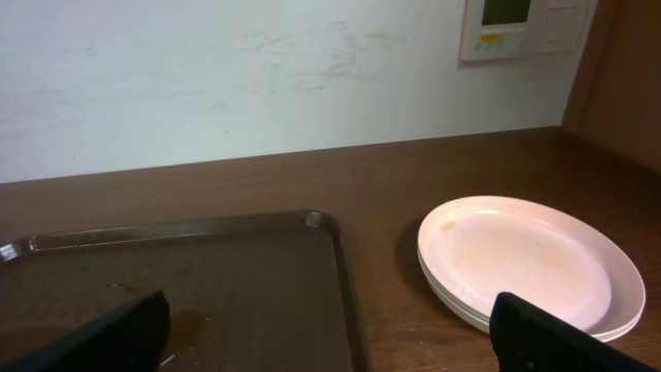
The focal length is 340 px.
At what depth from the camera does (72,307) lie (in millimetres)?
320

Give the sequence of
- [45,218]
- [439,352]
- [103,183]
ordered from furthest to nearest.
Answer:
[103,183] > [45,218] > [439,352]

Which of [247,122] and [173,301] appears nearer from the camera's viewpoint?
[173,301]

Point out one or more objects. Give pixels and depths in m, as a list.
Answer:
- wall panel (524, 23): 0.570 m

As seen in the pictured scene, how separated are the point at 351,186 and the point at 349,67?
212 millimetres

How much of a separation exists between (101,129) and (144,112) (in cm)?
8.1

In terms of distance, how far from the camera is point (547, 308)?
11.50 inches

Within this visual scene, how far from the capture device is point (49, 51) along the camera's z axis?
1.630ft

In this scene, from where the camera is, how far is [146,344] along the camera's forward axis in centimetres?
8.4

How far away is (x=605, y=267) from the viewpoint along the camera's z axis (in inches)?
12.61

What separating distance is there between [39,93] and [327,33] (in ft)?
1.525

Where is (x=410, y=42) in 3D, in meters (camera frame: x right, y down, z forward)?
(0.135, -0.242, 0.567)

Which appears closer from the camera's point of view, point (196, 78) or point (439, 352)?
point (439, 352)

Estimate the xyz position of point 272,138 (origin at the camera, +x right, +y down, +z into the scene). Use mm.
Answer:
(-106, -87, 614)

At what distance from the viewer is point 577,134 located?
2.115ft

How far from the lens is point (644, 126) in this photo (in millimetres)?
531

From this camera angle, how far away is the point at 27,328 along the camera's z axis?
0.302m

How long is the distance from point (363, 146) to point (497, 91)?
271 millimetres
